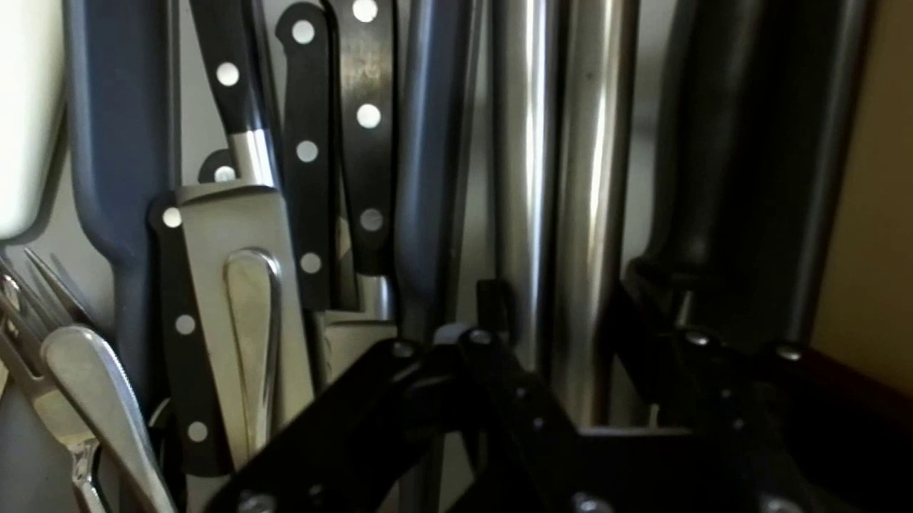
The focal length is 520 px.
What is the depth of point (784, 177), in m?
0.15
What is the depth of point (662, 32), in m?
0.17
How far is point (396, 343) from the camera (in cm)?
12.0
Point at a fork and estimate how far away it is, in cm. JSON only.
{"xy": [58, 357], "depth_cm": 19.2}
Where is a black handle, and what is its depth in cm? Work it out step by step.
Location: (302, 30)
Opposite edges: (282, 157), (334, 155)
Size in pixels = sqrt((334 - 282)^2 + (157 - 155)^2) = 52 px
True size: about 1.8 cm
Distance from the camera = focal length * true size / size in pixels = 520 * 1.8 / 52 = 18.0 cm
